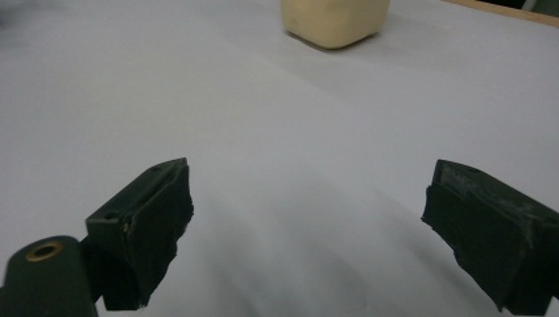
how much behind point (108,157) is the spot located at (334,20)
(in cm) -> 6.1 centimetres
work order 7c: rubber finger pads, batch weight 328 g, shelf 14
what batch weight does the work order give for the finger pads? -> the batch weight is given as 328 g.
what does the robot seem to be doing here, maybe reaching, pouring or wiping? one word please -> reaching
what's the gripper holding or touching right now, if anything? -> nothing, it's empty
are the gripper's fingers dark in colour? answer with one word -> yes
